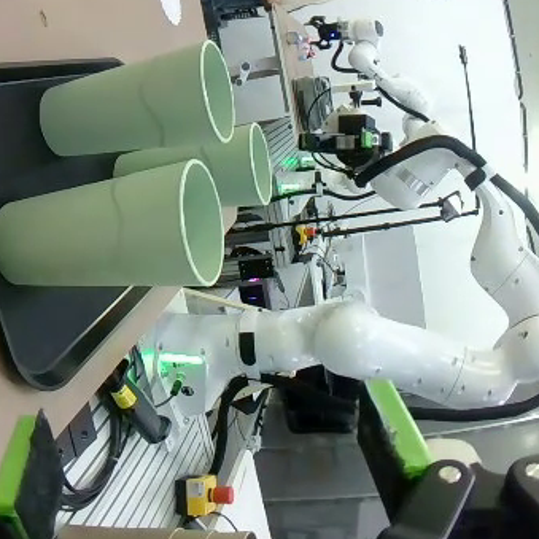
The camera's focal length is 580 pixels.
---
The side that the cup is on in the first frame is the left.
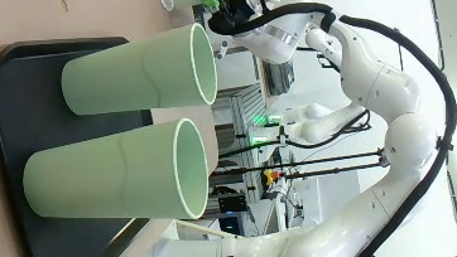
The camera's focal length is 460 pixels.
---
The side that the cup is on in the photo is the left.
